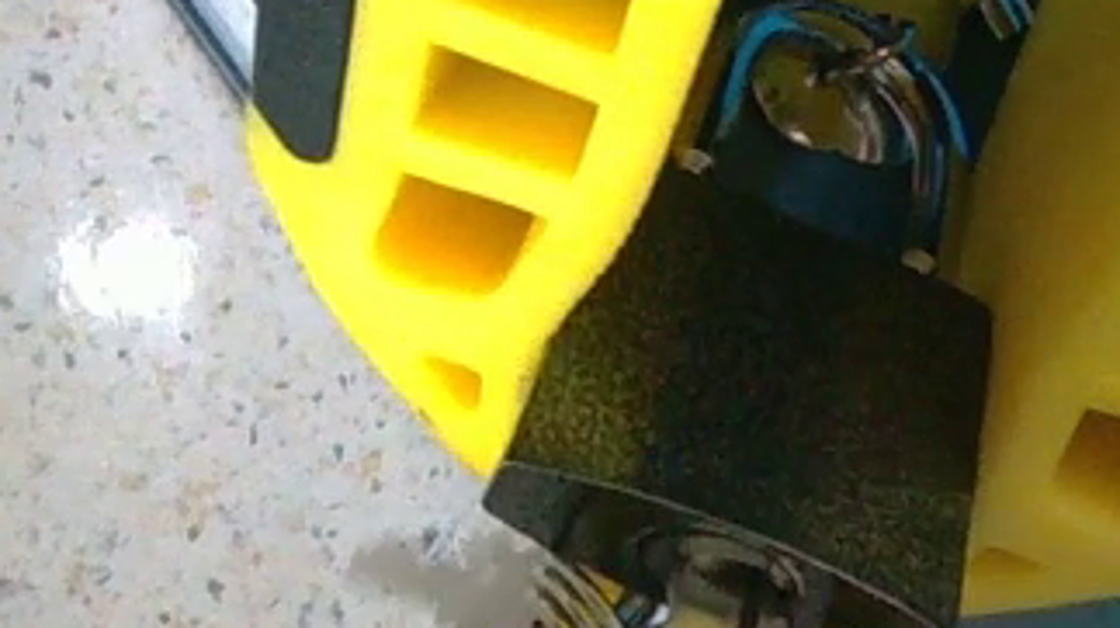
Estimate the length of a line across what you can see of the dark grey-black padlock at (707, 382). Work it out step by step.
Actual size: about 3.0 cm
Opposite edges: (548, 344), (979, 448)
Size in pixels = sqrt((979 - 548)^2 + (448 - 344)^2) = 443 px
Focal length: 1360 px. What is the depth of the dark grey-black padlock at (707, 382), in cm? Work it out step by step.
Depth = focal length * actual size / size in pixels = 1360 * 3.0 / 443 = 9.2 cm
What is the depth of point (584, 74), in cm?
7.6
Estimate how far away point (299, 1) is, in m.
0.077
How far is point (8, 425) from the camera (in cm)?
19.3
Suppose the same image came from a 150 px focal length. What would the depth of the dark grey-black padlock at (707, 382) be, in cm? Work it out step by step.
Depth = focal length * actual size / size in pixels = 150 * 3.0 / 443 = 1.0 cm
